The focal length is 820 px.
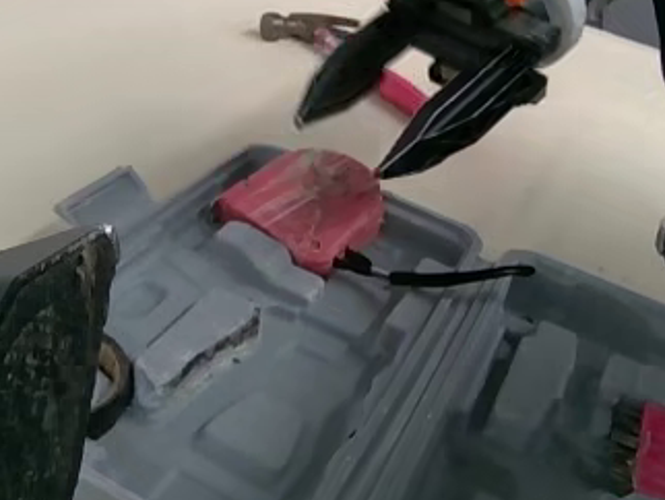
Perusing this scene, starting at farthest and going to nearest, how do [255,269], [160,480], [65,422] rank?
[255,269]
[160,480]
[65,422]

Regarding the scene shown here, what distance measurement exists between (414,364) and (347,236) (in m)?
0.070

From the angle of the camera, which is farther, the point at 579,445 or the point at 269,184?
the point at 269,184

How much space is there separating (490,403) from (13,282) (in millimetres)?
225

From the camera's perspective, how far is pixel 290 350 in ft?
0.930

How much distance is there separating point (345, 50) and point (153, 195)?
10.7 cm

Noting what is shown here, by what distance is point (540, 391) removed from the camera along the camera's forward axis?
0.288 meters

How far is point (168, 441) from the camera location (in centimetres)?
24.1

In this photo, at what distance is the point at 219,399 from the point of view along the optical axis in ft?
0.849

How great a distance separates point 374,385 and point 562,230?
174 mm

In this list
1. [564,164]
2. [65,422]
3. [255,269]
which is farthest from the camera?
[564,164]

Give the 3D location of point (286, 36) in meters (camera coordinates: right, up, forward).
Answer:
(-0.032, 0.146, 0.544)

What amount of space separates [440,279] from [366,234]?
4.0cm

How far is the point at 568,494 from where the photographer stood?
0.254 metres

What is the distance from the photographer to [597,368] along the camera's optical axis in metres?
0.303

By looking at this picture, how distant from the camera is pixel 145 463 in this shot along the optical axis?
23.2 cm

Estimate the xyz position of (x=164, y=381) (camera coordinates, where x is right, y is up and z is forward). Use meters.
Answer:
(-0.053, -0.041, 0.257)

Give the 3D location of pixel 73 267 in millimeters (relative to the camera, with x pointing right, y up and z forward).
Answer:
(-28, -2, 88)

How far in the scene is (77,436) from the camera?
0.087 m

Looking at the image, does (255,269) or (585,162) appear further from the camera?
(585,162)

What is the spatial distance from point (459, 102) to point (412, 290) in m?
0.075

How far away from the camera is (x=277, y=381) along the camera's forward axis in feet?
0.887

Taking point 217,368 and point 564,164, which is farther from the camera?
point 564,164
